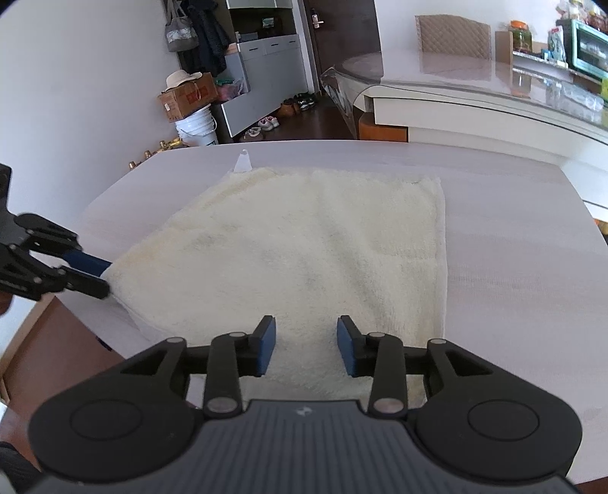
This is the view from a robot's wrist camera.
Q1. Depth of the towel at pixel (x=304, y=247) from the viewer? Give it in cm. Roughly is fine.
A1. Approximately 24 cm.

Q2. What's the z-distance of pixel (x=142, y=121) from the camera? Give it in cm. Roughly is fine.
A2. Approximately 167 cm.

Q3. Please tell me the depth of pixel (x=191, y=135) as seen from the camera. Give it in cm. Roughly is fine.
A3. Approximately 190 cm.

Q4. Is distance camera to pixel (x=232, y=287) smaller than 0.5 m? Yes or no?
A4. Yes.

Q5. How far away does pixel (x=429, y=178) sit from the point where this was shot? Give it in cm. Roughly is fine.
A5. Approximately 29 cm.

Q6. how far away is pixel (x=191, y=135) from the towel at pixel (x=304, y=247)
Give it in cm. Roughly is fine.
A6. Approximately 209 cm.

